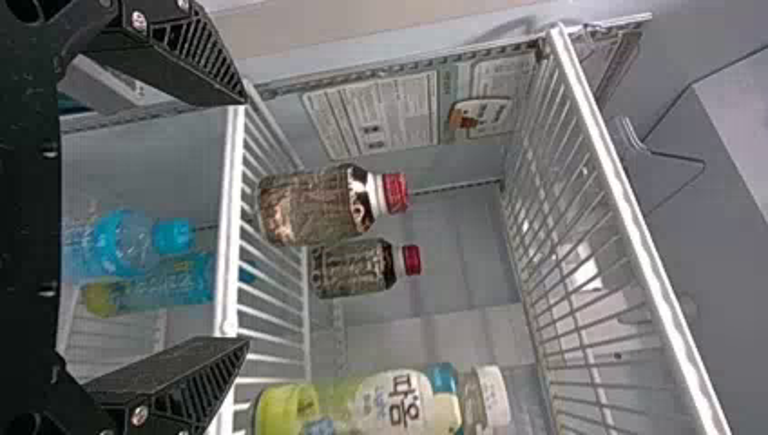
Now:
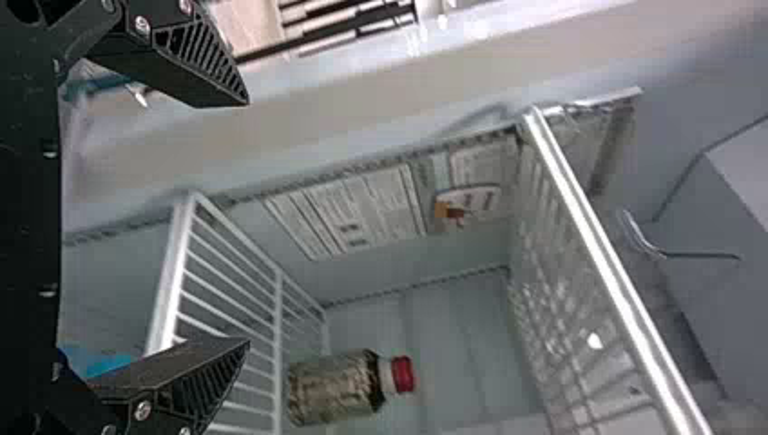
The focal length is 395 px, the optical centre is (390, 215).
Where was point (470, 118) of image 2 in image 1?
[500, 29]
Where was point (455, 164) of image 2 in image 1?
[477, 73]
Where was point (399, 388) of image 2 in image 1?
[408, 271]
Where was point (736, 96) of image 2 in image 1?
[731, 31]
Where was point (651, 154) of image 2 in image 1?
[647, 82]
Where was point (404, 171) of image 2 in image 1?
[432, 76]
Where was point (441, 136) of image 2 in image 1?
[471, 44]
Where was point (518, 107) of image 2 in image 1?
[543, 22]
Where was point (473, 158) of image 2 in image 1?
[493, 70]
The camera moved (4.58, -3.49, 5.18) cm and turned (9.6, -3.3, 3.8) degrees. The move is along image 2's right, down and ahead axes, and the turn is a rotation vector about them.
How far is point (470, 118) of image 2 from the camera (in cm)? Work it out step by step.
Same point in image 1: (500, 29)
Lens distortion: small
Without the rotation = (500, 29) rotated by (-9.6, 3.3, -3.8) degrees = (507, 95)
Shift in x = 507 - 470 = 37 px
Pixels from centre = 507 - 390 = 117 px
Depth = (focal length * move right - pixels from centre * move ahead) / shift = (395 * 4.58 - 117 * 5.18) / 37 = (1809.1 - 606.06) / 37 = 1203.04 / 37 = 32.5 cm
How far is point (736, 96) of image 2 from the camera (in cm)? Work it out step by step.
Same point in image 1: (731, 31)
Lens distortion: small
Without the rotation = (731, 31) rotated by (-9.6, 3.3, -3.8) degrees = (737, 77)
Shift in y = 77 - 96 = -19 px
Pixels from centre = 77 - 215 = -138 px
Depth = (focal length * move down - pixels from centre * move ahead) / shift = (395 * (-3.49) - (-138) * 5.18) / (-19) = (-1378.55 - (-714.84)) / (-19) = -663.71 / (-19) = 34.9 cm
